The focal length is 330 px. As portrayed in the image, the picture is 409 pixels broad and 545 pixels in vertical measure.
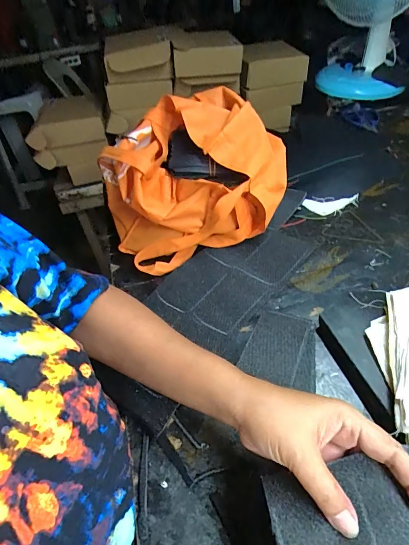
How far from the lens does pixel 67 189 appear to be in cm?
121.8

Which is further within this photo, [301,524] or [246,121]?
[246,121]

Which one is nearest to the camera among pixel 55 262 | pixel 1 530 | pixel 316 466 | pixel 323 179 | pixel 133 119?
pixel 1 530

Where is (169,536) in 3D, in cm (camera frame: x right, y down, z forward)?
(-3.0, 22.9, 28.9)

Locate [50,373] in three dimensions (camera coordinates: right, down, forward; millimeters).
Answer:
(-101, 66, 218)

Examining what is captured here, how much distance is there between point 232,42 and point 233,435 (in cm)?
106.8

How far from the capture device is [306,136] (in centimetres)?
74.4

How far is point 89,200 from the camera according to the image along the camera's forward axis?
1237mm

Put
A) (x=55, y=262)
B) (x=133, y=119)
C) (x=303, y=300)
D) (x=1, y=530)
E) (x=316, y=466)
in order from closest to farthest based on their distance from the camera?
(x=1, y=530)
(x=316, y=466)
(x=55, y=262)
(x=303, y=300)
(x=133, y=119)

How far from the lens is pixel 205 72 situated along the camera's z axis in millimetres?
1005

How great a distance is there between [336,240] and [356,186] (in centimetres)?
15.9

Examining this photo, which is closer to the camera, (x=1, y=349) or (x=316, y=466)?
(x=1, y=349)

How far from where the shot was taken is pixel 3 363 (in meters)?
0.198

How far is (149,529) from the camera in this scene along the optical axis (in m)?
0.294

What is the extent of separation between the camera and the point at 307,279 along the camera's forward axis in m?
0.477

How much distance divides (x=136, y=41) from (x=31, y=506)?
1.255 meters

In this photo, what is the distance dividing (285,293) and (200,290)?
0.391 ft

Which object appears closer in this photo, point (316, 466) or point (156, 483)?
point (316, 466)

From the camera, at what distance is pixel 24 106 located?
1675mm

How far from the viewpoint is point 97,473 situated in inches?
10.47

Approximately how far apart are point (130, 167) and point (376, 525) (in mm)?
472

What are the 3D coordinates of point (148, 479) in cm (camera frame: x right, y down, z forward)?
(-5.4, 19.9, 32.0)

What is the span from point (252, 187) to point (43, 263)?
11.48 inches
